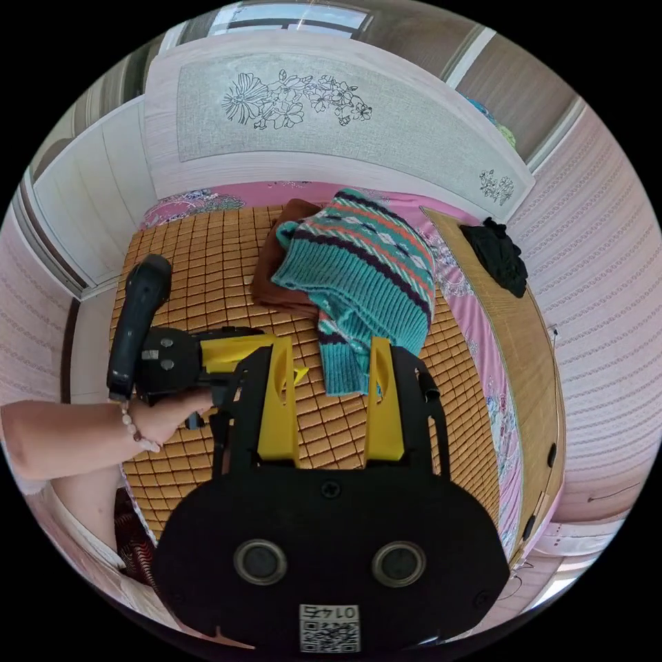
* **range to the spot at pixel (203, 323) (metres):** 0.292
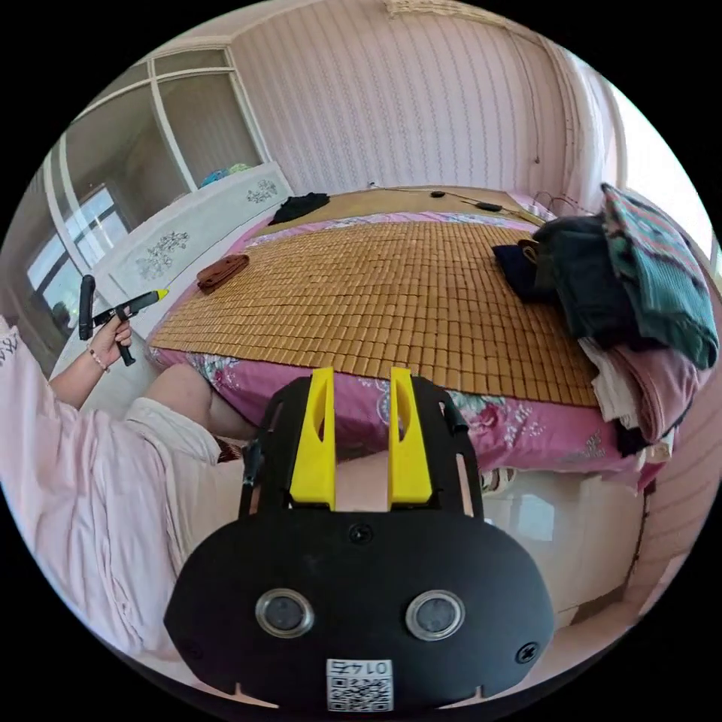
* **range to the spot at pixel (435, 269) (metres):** 0.546
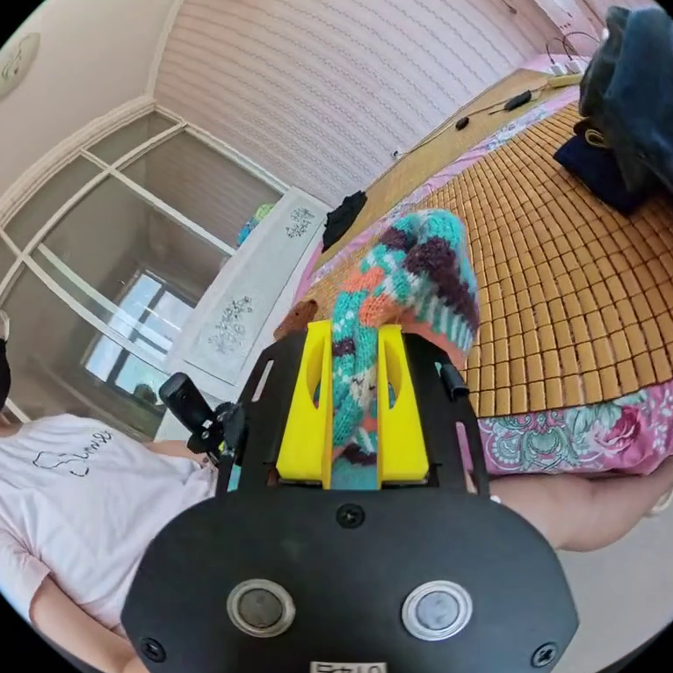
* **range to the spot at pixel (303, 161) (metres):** 1.801
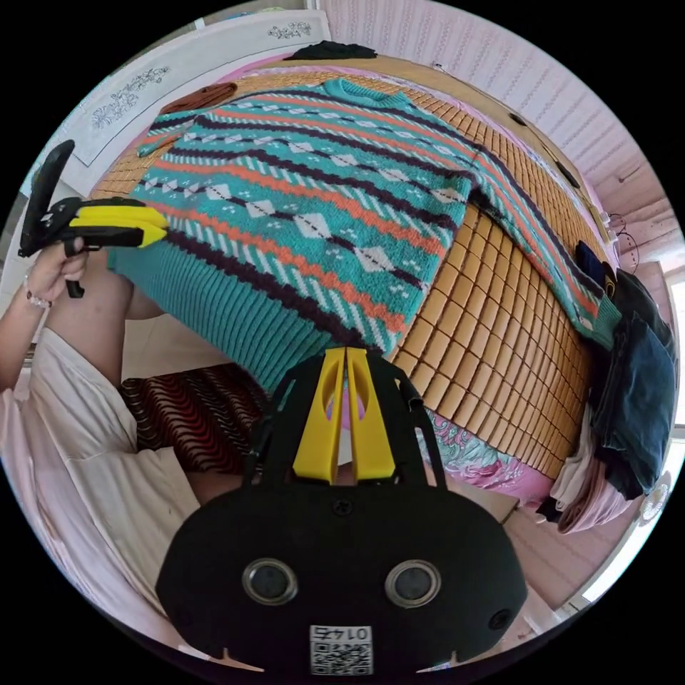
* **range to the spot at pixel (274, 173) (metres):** 0.193
